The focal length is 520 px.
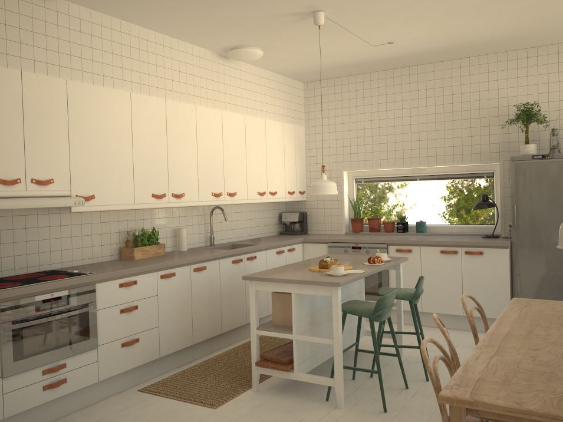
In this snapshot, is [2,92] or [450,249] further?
[450,249]

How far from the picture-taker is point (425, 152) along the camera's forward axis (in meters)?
5.99

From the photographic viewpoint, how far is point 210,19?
14.0 feet

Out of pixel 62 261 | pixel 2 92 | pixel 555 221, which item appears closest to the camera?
pixel 2 92

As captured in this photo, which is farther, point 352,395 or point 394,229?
point 394,229

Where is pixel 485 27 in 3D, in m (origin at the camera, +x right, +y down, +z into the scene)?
(1.83, -1.65, 4.66)

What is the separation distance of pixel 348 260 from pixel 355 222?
6.47 ft

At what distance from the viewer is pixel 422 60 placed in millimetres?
5785

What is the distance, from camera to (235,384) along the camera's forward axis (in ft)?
13.2

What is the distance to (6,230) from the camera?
372 cm

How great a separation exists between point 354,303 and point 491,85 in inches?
127

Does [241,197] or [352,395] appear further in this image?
[241,197]

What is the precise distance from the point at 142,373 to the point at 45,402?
0.84m

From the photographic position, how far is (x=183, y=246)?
511 cm

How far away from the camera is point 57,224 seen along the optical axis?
407 cm

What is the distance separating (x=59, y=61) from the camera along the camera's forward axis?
3.73 m

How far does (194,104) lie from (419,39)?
7.34 feet

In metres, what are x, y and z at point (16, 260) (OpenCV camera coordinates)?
(-1.91, 0.35, 3.79)

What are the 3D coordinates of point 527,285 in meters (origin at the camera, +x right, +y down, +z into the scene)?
(2.37, 0.72, 5.02)

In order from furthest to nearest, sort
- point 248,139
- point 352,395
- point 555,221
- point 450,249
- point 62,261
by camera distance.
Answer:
point 248,139 → point 450,249 → point 555,221 → point 62,261 → point 352,395

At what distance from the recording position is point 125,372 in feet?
13.1

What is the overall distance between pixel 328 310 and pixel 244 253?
137 cm

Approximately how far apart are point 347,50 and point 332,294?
2862 mm
